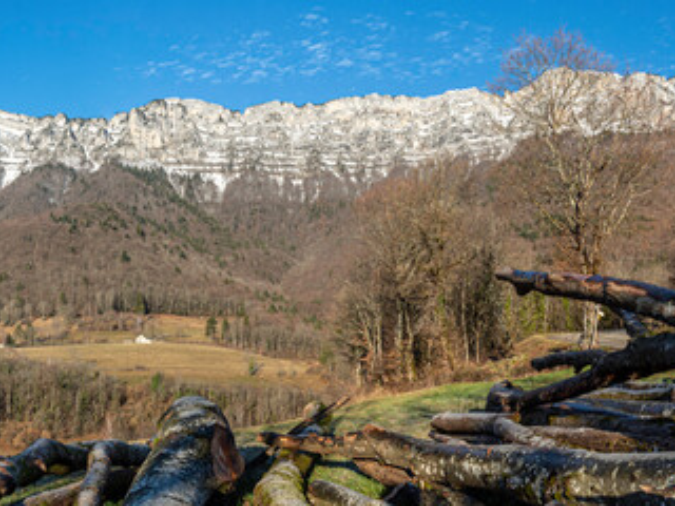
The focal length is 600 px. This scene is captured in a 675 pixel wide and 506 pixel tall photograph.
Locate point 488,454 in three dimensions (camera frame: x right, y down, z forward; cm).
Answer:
(100, 135, 418)

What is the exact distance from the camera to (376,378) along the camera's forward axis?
107ft

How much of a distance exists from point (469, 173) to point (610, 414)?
2844 cm

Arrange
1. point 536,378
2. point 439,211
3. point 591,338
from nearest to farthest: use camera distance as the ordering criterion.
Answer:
1. point 536,378
2. point 591,338
3. point 439,211

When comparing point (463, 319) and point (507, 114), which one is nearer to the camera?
point (507, 114)

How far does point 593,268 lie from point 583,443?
1477 centimetres

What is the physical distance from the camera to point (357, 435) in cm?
569

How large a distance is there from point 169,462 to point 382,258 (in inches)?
945

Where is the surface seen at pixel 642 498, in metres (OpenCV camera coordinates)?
(1.45, 1.18, 3.06)

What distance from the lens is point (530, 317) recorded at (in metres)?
42.9

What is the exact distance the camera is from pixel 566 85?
19240 mm

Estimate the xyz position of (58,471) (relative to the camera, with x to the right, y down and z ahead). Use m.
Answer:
(-2.70, 2.11, 5.60)

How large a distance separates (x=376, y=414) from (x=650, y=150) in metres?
12.0

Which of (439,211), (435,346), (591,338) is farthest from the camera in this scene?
(435,346)

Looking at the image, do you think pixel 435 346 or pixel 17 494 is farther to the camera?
pixel 435 346

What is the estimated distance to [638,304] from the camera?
419cm

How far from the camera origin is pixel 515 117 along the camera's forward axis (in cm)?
2026

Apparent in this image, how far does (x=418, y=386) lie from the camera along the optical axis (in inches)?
954

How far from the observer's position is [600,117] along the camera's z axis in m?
19.1

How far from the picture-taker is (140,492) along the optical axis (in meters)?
4.07

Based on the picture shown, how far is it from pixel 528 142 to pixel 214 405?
16874 millimetres

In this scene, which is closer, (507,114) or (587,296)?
(587,296)

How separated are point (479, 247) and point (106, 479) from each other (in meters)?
29.0
